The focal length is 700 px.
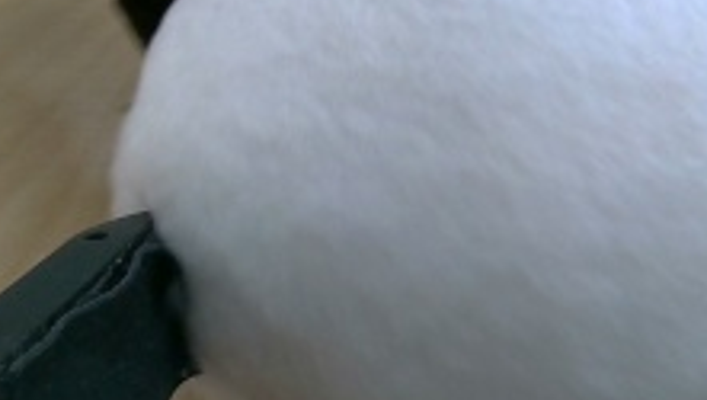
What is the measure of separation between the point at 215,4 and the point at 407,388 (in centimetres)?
5.2

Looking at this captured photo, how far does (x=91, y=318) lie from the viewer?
2.91 inches

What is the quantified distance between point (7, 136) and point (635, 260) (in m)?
0.178

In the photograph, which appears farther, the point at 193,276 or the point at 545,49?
the point at 193,276

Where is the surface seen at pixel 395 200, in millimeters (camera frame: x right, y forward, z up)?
(4, 72, 0)

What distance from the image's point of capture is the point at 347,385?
8.0 cm

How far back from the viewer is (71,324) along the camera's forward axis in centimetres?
7.1

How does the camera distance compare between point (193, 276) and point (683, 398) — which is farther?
point (193, 276)

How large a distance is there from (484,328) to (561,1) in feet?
0.113

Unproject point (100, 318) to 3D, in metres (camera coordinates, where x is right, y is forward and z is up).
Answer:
(-0.026, 0.076, -0.013)

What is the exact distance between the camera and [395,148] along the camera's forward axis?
72 millimetres

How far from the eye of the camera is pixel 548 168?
67mm

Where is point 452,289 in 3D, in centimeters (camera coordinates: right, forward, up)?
(1.0, 7.1, -0.9)

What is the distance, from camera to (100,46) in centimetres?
23.3

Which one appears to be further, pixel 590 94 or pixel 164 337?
pixel 164 337

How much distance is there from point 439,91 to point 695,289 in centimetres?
3.3

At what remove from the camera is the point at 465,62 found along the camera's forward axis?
0.071 metres

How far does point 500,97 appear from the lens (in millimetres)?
69

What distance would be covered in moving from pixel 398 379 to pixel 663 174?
0.117 feet

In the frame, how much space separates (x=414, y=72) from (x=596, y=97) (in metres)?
0.019

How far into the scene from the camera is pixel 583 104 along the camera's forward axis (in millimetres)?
67
